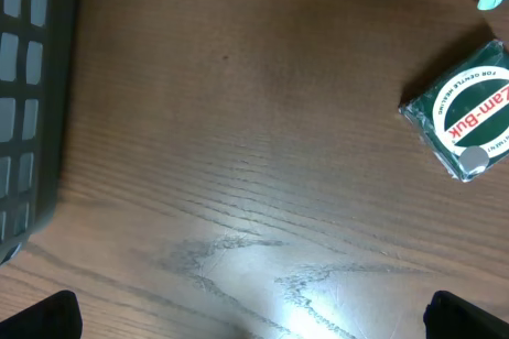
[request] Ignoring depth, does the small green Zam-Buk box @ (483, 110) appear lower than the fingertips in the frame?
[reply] No.
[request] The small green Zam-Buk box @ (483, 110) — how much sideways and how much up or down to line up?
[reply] You'd go 142 mm to the right and 19 mm up.
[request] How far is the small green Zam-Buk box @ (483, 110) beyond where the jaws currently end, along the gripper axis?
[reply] Around 143 mm to go.
